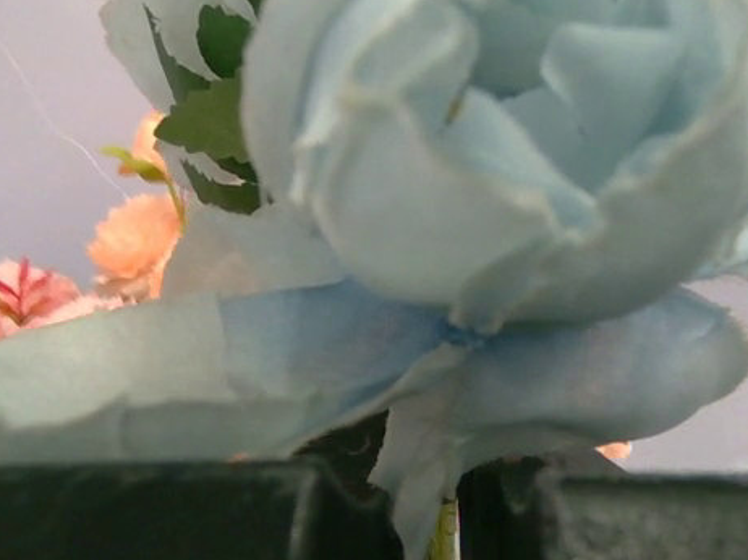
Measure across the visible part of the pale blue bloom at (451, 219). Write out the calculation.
Real size: about 5.6 cm
Endpoints: (259, 21), (658, 431)
Size in pixels = sqrt((658 - 259)^2 + (431 - 21)^2) = 572 px
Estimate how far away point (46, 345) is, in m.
0.07
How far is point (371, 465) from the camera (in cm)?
7.6
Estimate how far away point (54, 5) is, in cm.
42.9
